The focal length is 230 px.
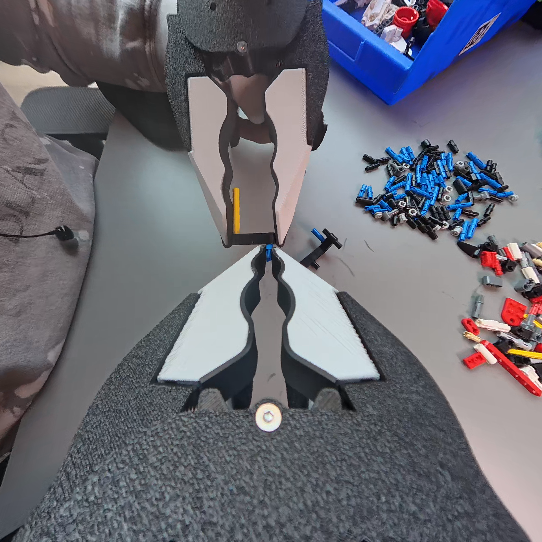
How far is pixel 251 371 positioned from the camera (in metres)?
0.074

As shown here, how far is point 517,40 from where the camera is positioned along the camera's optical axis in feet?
1.043

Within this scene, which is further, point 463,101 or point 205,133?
point 463,101

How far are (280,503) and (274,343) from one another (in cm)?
16.8

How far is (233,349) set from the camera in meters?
0.072

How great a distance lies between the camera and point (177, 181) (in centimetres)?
25.4

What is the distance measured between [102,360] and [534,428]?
1.211 feet

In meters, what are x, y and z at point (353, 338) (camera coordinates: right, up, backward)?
(0.027, -0.023, -0.076)

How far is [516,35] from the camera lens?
32.1 centimetres

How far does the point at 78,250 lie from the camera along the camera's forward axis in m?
0.216

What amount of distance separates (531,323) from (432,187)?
0.508 ft

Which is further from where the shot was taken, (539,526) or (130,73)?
(130,73)

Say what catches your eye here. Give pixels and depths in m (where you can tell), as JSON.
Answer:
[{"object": "grey table", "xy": [146, 190], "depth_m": 0.251}, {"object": "beam", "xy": [252, 237], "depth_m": 0.157}, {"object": "small blue pin", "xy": [268, 250]}, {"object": "blue bin", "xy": [410, 44], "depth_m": 0.280}]

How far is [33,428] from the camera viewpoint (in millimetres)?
187

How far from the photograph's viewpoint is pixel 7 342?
0.166m

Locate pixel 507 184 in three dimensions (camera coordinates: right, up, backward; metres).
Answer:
(0.263, 0.096, -0.253)

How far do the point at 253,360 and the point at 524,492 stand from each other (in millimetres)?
263
